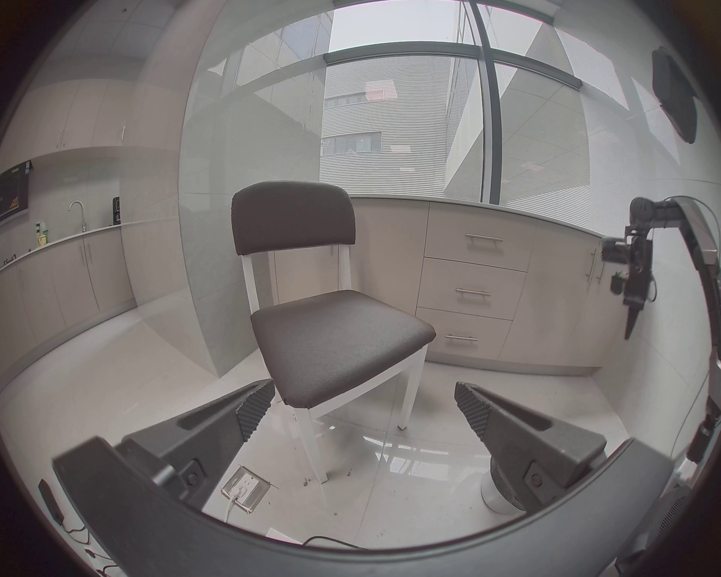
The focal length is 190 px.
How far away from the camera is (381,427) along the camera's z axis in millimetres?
623

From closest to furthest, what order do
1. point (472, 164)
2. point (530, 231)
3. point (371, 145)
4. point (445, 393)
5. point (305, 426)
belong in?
point (305, 426) → point (530, 231) → point (445, 393) → point (472, 164) → point (371, 145)

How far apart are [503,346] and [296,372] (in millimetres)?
932

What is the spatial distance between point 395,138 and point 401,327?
128.2 cm

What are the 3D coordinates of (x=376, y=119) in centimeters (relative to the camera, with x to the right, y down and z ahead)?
(10.6, -117.3, 108.4)

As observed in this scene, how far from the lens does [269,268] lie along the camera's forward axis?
1012 millimetres

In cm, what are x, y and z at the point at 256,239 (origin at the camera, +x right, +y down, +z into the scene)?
(-27.8, -13.1, 47.5)

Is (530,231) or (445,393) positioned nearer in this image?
(530,231)

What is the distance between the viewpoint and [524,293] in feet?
2.236

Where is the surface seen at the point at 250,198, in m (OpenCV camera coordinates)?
(-0.289, -0.238, 0.441)

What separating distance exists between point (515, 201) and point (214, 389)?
1926mm

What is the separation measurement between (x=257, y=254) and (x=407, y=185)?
3.314ft

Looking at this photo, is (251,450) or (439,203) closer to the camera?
(251,450)

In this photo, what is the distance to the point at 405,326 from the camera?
457 mm

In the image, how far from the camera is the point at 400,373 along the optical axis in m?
0.887

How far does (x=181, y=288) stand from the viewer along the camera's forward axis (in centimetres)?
61.1

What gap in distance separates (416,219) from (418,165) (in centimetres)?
66.5

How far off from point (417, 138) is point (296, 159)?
2.601 ft

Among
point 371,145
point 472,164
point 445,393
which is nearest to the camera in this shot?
point 445,393

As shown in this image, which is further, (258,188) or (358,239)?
(358,239)

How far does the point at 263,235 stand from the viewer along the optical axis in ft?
1.584

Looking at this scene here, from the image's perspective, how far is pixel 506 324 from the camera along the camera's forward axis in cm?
74.7

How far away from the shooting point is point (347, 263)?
714 millimetres
